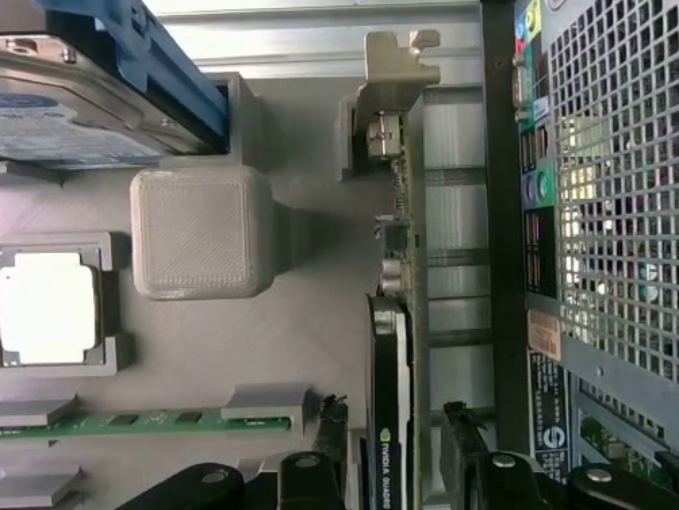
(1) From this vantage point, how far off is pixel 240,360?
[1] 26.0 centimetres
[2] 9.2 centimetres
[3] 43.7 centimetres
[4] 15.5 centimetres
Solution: 1
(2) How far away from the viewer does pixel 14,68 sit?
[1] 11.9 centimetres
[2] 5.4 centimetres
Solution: 1
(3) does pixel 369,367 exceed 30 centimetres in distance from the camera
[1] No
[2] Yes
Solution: 1
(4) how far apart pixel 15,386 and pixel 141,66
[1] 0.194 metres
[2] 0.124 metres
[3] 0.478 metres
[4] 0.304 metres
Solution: 1
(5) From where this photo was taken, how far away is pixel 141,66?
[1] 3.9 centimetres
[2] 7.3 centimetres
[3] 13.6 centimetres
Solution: 3
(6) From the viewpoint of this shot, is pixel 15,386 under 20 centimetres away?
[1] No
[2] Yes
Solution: 1
